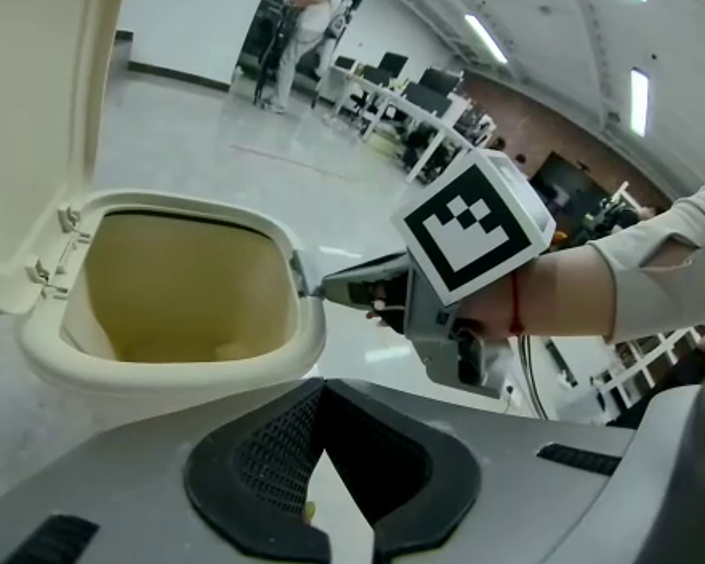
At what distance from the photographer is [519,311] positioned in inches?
5.87

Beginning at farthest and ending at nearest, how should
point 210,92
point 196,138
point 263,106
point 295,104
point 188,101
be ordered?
point 295,104 > point 263,106 > point 210,92 > point 188,101 > point 196,138

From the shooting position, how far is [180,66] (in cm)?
136.3

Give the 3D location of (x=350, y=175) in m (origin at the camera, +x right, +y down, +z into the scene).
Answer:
(-0.005, -0.813, 1.747)

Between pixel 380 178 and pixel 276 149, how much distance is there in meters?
1.045

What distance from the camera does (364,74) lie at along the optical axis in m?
2.859

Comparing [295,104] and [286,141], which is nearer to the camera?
[286,141]

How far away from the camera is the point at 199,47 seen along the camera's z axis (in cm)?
132.3

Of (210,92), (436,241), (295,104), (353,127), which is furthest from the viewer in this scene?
(353,127)

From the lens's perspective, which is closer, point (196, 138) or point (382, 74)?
point (196, 138)

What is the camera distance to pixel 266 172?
113.6 cm

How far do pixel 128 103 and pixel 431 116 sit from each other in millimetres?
2582

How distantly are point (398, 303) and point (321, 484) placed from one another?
1.779 ft

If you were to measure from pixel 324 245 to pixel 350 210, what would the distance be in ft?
1.441

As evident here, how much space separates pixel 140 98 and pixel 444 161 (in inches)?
125.36

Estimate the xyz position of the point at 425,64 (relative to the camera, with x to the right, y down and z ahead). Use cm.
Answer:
(167.1, -442.1, 388.8)

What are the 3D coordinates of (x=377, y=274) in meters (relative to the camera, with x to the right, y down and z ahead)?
(0.020, -0.006, 0.192)

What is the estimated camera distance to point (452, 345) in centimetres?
17.3

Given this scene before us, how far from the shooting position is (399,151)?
3275mm

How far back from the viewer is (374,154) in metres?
2.657

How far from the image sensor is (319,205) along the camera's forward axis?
1194mm

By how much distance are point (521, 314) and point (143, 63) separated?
290.7 cm

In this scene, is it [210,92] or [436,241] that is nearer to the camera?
[436,241]
